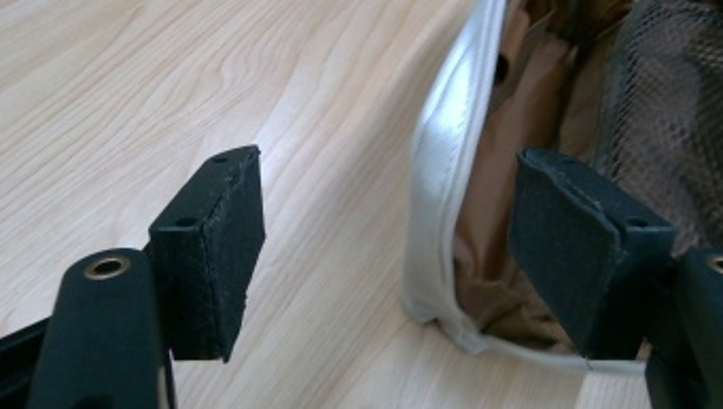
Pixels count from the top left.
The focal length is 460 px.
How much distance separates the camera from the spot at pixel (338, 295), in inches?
7.5 inches
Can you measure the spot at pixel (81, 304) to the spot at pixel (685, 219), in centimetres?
17.8 centimetres
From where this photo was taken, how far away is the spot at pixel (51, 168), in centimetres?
20.4 centimetres
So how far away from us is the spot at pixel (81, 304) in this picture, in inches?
2.5 inches
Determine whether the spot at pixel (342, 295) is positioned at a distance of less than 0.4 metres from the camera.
yes
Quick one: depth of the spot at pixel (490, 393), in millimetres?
178 millimetres
